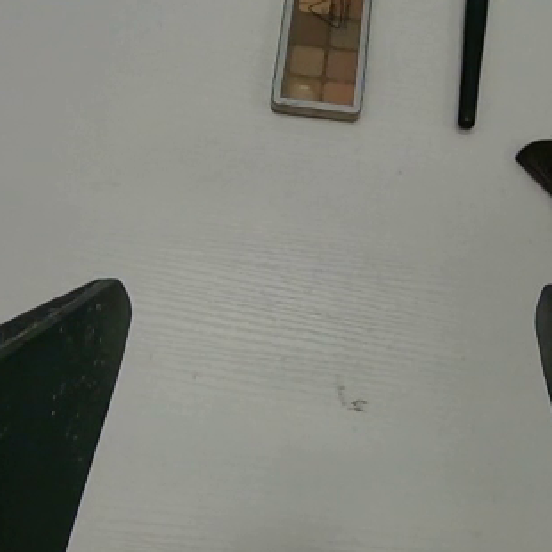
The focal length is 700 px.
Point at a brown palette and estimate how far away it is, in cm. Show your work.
Pixel: (319, 75)
Endpoints: (284, 14), (367, 24)
Size in pixels = sqrt((367 - 284)^2 + (24 - 14)^2) = 84 px
Actual size: about 4.9 cm
Distance = focal length * actual size / size in pixels = 700 * 4.9 / 84 = 40.8 cm
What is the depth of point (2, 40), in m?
0.394
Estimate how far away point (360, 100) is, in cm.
39.3
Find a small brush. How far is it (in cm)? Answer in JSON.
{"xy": [545, 159], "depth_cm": 39.5}
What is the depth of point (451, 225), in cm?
38.6
